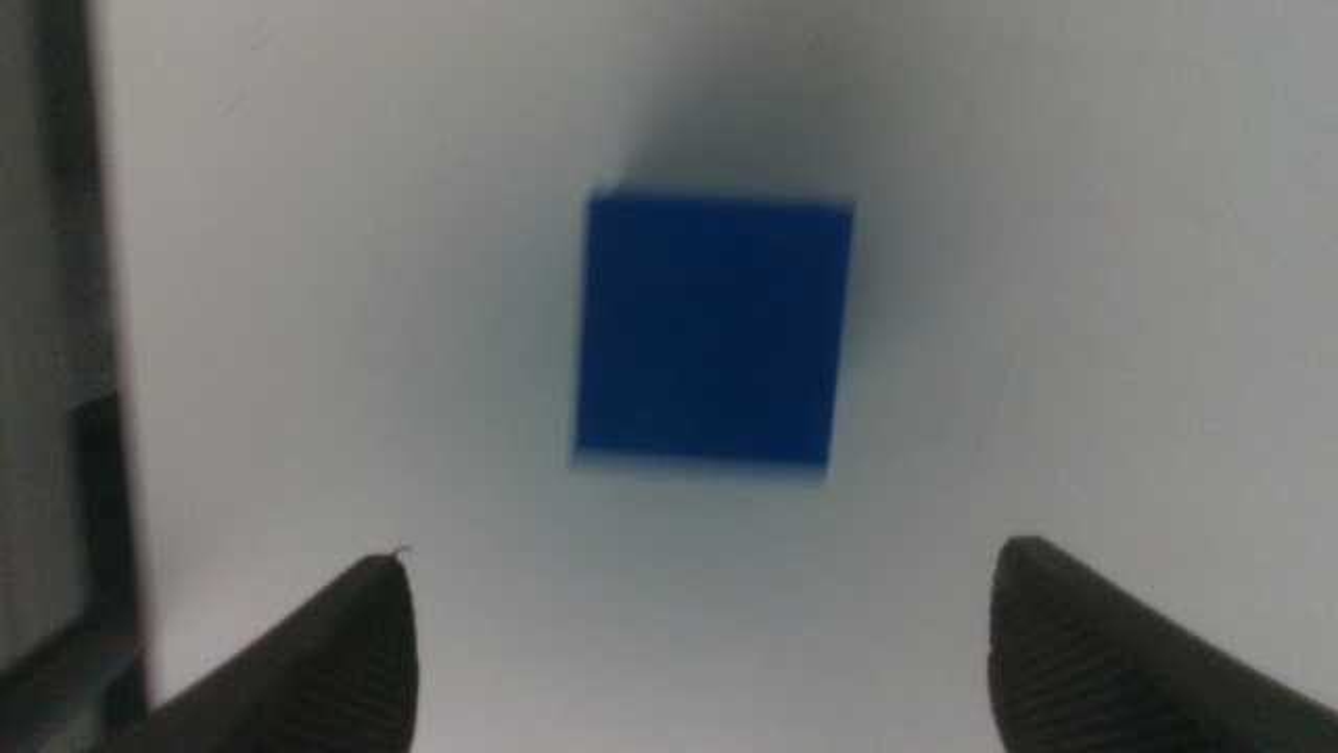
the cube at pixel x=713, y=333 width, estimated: 4.8 centimetres
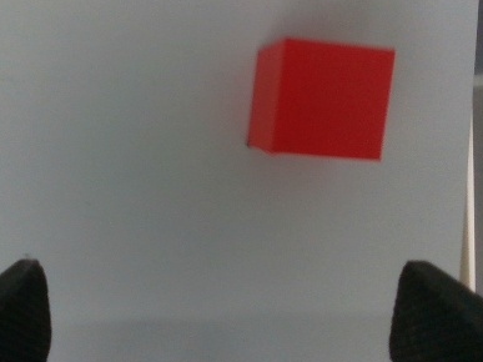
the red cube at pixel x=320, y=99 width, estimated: 6.5 centimetres
